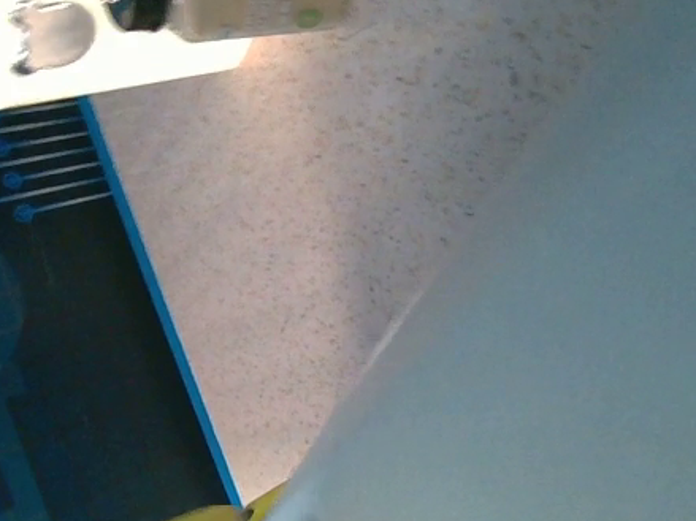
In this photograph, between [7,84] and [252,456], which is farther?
[252,456]

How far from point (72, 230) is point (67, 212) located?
0.02m

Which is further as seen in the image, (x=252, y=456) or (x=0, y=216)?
(x=0, y=216)

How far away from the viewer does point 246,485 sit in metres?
0.58

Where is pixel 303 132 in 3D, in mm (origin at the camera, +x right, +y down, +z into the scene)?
(-25, -71, 352)

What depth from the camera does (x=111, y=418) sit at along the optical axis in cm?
61.8

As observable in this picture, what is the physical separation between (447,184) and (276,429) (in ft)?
0.93

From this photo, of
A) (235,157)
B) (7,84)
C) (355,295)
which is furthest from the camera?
(235,157)

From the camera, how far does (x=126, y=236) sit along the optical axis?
2.226 ft

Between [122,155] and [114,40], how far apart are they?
12.25 inches

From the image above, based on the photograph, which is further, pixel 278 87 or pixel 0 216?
pixel 0 216

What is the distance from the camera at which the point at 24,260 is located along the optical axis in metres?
0.61

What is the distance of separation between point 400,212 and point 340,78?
0.245ft

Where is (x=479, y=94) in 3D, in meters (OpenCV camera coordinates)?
(0.051, -0.065, 0.254)

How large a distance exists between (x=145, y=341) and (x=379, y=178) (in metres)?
0.44

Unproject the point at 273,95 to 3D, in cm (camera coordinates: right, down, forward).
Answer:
(-4.4, -9.6, 36.7)

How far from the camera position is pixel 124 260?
2.201 ft

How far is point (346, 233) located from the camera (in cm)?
34.6

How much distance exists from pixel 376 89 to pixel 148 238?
374mm

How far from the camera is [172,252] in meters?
0.56

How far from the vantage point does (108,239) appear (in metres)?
0.67

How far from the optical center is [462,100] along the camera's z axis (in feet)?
0.86

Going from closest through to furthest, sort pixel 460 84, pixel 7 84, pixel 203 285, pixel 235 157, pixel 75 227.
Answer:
pixel 460 84, pixel 7 84, pixel 235 157, pixel 203 285, pixel 75 227
